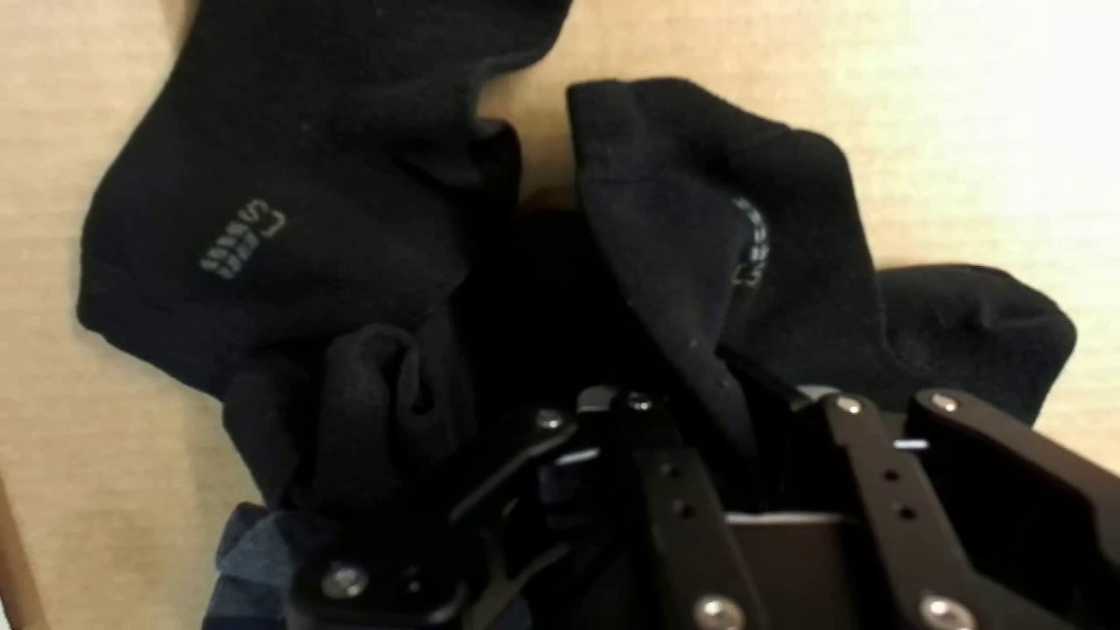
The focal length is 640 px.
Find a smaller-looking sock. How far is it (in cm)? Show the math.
Position in the image: (977, 329)
Edge pixels: (878, 277), (1059, 370)
Size in pixels = sqrt((1059 - 878)**2 + (370 - 277)**2) = 203 px
Actual size ~ 5.3 cm
Depth = focal length * actual size / size in pixels = 640 * 5.3 / 203 = 16.7 cm
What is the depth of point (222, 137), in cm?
15.5
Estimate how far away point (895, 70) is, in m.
0.158
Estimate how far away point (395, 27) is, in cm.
14.7
